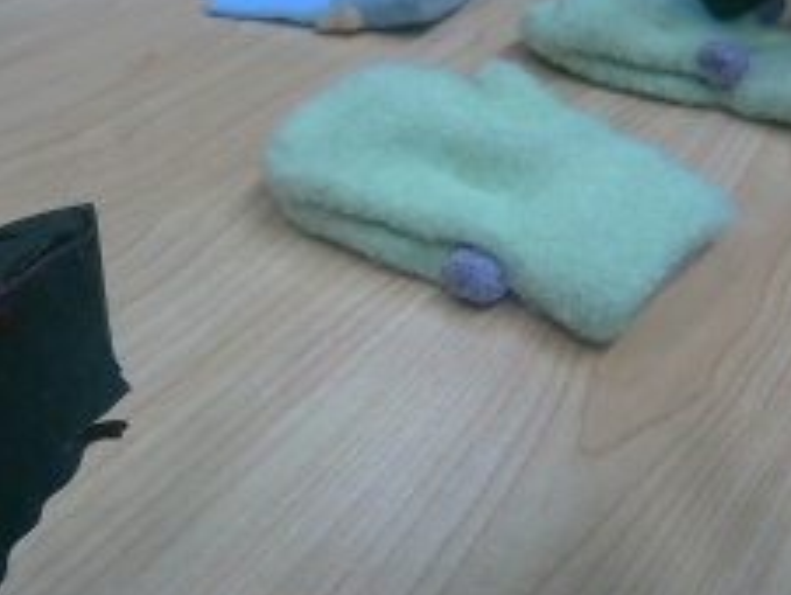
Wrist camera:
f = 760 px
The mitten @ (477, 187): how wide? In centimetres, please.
I'd say 10.4 centimetres.
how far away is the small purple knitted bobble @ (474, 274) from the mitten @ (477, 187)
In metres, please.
I'd say 0.026 metres.
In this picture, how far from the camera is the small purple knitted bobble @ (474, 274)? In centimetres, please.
Around 17.4 centimetres.
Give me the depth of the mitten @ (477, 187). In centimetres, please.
Estimated at 19.0 centimetres.
